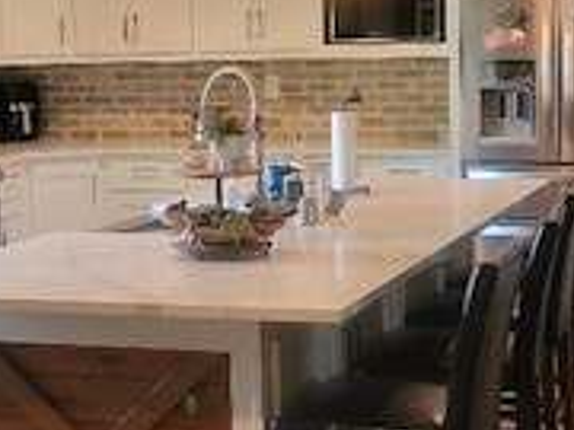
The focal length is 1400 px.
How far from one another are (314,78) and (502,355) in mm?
4022

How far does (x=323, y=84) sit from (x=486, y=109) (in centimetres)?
119

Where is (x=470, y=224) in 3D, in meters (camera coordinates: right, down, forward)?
(0.53, 0.03, 4.06)

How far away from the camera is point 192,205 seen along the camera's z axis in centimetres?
381

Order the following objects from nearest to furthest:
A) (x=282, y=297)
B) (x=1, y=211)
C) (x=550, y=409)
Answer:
(x=282, y=297) < (x=550, y=409) < (x=1, y=211)

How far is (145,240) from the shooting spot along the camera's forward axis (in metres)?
3.93

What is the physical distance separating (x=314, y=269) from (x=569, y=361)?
1435mm

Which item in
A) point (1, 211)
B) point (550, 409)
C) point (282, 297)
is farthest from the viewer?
point (1, 211)

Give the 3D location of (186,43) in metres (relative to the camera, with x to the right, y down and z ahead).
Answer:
(-0.51, -0.88, 7.14)

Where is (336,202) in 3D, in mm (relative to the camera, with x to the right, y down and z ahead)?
(154, -41, 4366)

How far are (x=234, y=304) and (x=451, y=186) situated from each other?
227 cm

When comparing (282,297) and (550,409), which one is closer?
(282,297)

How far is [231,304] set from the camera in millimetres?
2970

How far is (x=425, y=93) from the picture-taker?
23.1 ft

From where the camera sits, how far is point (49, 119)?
25.4 ft

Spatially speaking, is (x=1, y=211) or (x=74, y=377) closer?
(x=74, y=377)

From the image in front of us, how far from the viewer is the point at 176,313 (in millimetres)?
3002

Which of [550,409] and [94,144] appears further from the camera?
[94,144]

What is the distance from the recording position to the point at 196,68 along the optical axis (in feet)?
24.4

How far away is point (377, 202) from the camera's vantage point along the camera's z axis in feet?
15.3

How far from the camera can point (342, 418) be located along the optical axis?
10.3ft

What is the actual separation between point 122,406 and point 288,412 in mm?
387

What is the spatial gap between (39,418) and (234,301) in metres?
0.62
